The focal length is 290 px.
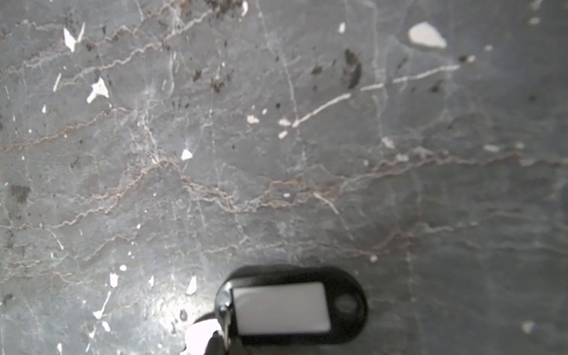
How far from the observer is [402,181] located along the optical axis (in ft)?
0.293

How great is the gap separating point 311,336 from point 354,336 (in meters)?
0.013

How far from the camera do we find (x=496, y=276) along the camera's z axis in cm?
8.7

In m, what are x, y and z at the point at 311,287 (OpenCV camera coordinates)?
(0.008, 0.033, 0.093)

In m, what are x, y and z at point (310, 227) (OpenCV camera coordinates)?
(0.007, 0.015, 0.094)

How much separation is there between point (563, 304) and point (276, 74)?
92 millimetres

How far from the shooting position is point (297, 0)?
3.58 inches

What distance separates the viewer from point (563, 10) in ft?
0.271

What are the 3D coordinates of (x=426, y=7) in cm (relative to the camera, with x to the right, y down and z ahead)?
(3.6, -4.2, 8.6)

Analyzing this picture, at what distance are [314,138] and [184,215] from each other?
0.171ft

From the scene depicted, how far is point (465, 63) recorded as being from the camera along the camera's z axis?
86 mm

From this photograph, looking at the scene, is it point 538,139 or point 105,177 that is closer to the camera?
point 538,139

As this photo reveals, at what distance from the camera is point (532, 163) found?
8.5cm

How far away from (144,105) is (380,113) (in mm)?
80

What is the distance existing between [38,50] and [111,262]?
0.301 feet

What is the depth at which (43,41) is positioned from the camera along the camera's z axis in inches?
4.22

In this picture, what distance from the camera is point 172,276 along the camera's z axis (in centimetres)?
10.3

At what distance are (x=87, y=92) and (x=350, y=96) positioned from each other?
99 mm

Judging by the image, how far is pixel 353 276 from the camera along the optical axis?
3.64 inches
